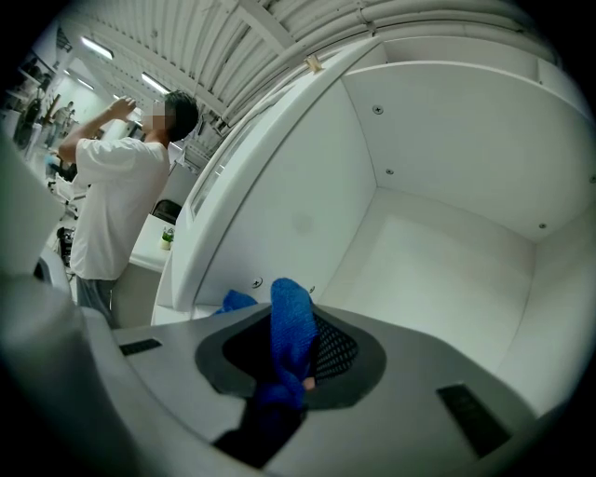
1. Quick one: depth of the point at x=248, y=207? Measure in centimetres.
11.3 cm.
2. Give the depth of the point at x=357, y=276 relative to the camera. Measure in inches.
10.4 in.
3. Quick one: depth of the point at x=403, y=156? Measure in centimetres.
18.0 cm.
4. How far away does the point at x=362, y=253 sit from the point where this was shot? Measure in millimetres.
273 mm.
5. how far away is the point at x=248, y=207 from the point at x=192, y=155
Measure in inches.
138.1 in.
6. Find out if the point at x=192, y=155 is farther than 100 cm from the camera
Yes.
